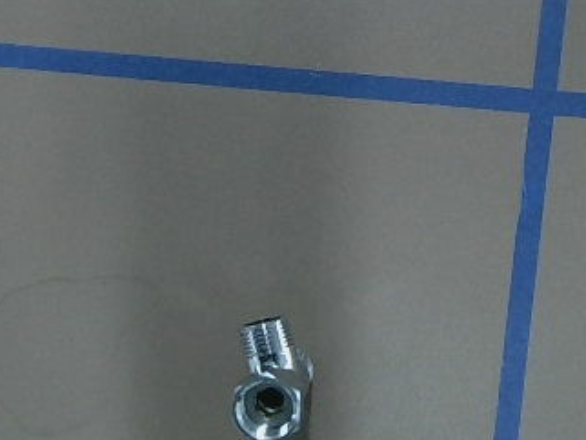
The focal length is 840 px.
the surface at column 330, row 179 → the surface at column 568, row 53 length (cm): 11
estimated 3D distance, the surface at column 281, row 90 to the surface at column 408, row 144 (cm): 6
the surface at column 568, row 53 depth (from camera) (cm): 33
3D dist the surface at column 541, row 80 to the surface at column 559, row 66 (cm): 1
